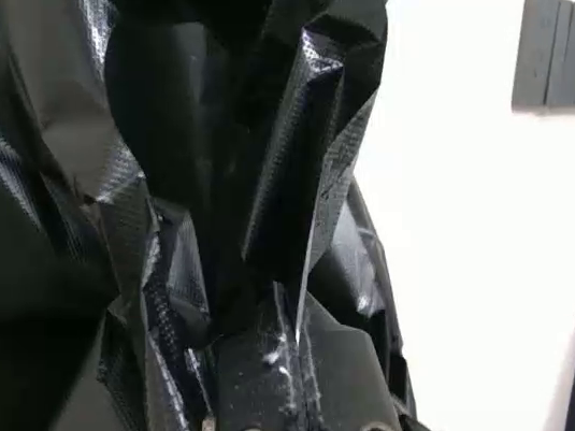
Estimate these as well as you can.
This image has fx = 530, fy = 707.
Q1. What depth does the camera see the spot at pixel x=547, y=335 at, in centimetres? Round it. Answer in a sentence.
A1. The z-distance from the camera to the spot at pixel x=547, y=335 is 75 centimetres.

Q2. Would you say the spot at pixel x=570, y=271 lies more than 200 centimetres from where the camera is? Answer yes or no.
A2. no

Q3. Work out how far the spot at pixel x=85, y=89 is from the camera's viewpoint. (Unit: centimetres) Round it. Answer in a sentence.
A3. The spot at pixel x=85, y=89 sits 12 centimetres from the camera.

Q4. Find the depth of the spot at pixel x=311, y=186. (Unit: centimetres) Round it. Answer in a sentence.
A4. From the lens, the spot at pixel x=311, y=186 is about 13 centimetres away.

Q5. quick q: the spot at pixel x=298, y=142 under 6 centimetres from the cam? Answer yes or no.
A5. no

